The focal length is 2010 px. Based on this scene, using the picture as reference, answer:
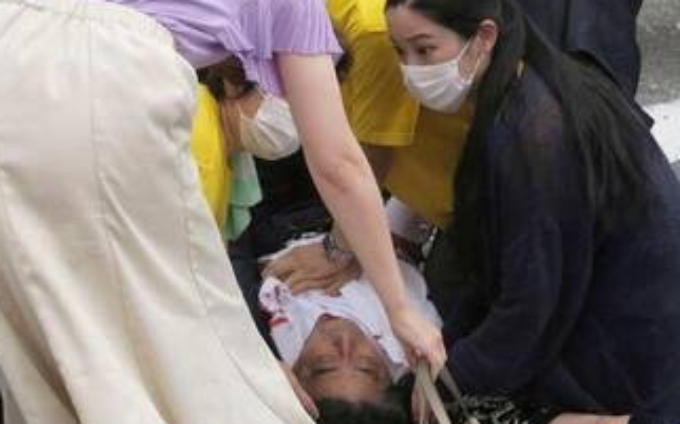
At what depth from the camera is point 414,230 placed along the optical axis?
471cm

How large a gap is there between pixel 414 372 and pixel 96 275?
752mm

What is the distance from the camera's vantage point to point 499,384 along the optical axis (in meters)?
4.04

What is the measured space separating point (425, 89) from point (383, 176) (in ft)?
1.61

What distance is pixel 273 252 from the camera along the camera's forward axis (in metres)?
4.74

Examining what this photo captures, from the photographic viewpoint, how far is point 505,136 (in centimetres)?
394

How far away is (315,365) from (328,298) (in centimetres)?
17

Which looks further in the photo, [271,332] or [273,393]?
[271,332]

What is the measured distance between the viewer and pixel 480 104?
3965 mm

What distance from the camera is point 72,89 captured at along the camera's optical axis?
10.5 ft

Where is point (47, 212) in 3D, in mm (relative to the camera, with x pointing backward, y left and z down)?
(-3207, 468, 0)

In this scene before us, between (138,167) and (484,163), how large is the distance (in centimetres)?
97

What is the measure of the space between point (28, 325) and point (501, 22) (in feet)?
4.03

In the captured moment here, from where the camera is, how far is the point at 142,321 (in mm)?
3245

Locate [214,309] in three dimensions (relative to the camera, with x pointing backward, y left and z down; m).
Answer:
(-3.35, 0.21, 0.16)

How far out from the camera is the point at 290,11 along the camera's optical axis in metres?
3.40

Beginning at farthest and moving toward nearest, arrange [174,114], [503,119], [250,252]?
[250,252], [503,119], [174,114]

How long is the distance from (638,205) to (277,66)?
924 millimetres

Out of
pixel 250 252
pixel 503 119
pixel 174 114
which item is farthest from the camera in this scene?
pixel 250 252

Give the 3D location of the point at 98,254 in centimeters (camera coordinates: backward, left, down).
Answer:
(-322, 39, 7)

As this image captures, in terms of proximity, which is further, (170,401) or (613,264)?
(613,264)

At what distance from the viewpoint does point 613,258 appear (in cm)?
404

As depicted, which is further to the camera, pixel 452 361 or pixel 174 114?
pixel 452 361
